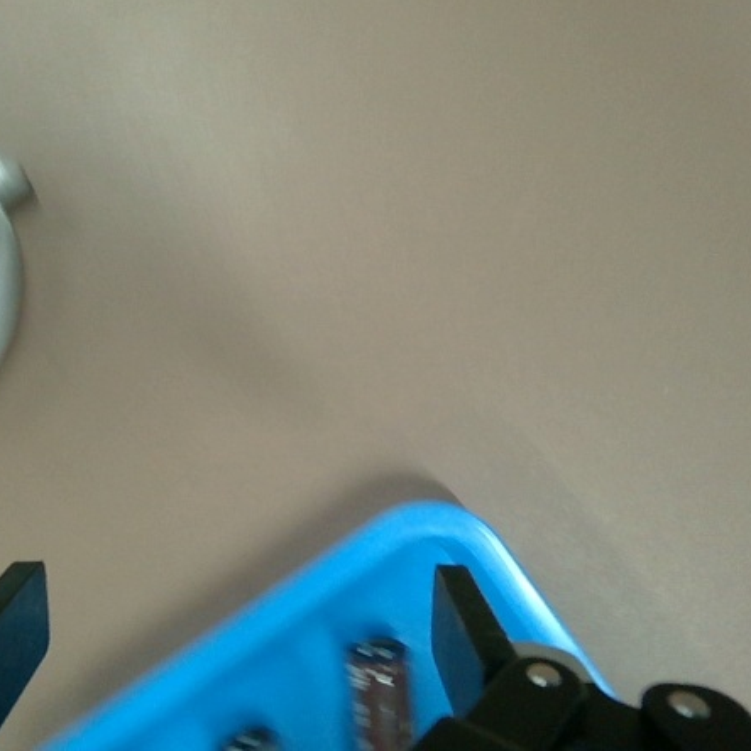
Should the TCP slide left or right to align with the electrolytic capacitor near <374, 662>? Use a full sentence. With respect to the fingers, the electrolytic capacitor near <374, 662> is located on the right.
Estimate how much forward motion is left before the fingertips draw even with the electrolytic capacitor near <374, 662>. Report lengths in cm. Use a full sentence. Along where the gripper points, the separation between its tips and the electrolytic capacitor near <374, 662> is 12.0cm.
